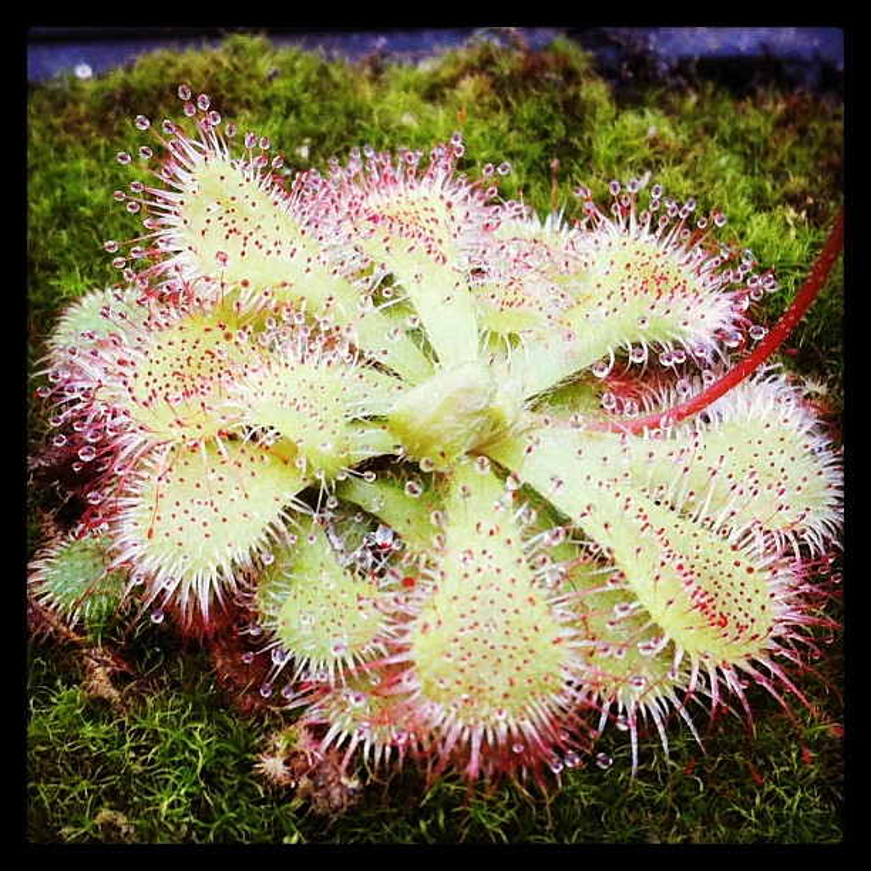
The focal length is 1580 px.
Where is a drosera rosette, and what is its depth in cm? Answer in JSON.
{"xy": [451, 451], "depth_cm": 8.0}
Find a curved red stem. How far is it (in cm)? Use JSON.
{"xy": [757, 350], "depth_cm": 8.6}
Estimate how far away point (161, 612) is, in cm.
8.0
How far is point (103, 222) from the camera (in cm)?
9.1
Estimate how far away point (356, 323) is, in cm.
8.4
